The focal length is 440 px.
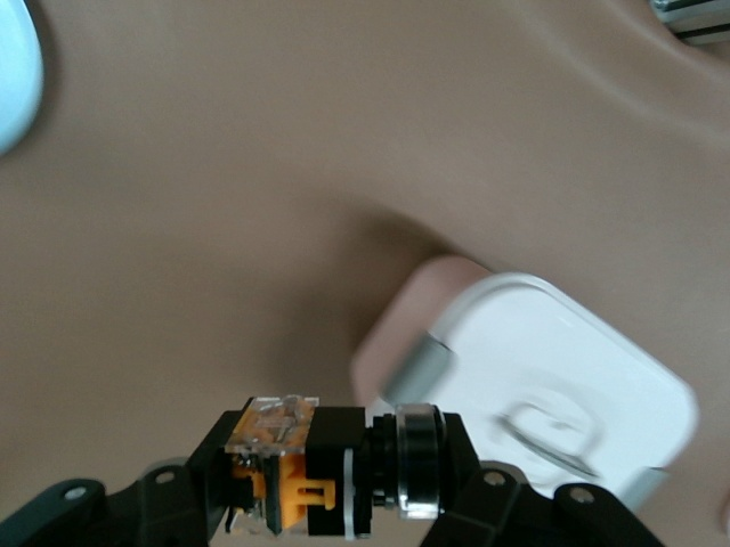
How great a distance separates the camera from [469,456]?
124mm

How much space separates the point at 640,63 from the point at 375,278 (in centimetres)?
36.0

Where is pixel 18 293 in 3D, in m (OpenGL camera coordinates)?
(-0.327, -0.014, -0.409)

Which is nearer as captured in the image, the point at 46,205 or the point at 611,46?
the point at 46,205

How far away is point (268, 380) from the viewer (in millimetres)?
499

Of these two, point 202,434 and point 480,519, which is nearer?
point 480,519

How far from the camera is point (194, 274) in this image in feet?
1.440

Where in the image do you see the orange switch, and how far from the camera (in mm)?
(300,484), 124 mm

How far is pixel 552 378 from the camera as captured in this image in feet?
1.269

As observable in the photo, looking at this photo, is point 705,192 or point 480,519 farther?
point 705,192

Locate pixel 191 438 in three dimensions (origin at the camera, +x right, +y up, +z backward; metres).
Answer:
(-0.203, -0.183, -0.503)

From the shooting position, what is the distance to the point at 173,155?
398 mm

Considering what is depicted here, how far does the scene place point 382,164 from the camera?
1.451 feet

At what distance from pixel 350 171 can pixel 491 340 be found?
21.1 cm

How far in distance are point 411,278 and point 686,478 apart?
64.8 centimetres

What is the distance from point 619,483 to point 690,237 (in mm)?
322

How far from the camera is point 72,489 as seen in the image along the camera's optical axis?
0.339ft

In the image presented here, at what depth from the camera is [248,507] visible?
12.6cm
